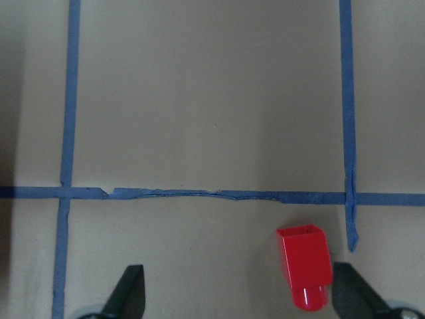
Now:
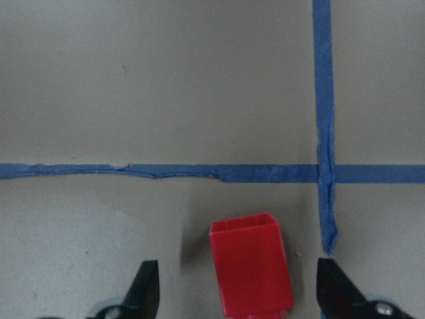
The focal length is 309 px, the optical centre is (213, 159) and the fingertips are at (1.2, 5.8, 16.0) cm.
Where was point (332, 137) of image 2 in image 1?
[354, 174]
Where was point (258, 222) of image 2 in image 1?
[308, 231]
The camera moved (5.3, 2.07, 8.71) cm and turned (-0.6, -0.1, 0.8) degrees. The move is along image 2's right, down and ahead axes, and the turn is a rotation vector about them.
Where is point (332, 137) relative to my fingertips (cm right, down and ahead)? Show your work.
In image 1: (354, 174)
Lens distortion: small
Corrected for the turn = (354, 174) rotated by (0.6, 0.1, -0.8) degrees = (355, 169)
Shift in y = 169 - 137 = 32 px
Pixels from centre = 169 - 159 = 10 px
Depth = (focal length × move down - pixels from centre × move ahead) / shift = (309 × 2.07 - 10 × 8.71) / 32 = (639.63 - 87.1) / 32 = 552.53 / 32 = 17.3 cm
Right of the camera = (x - centre x) × depth / focal length = (332 - 213) × 17.3 / 309 = 6.7 cm
Down from the camera = (y - centre y) × depth / focal length = (137 - 159) × 17.3 / 309 = -1.2 cm
From the fingertips = (right, down, depth) - fingertips = (6.7, -1.2, 17.3) - (1.2, 5.8, 16.0) = (5.5, -7.0, 1.3) cm
Is that point where the fingertips would close? no
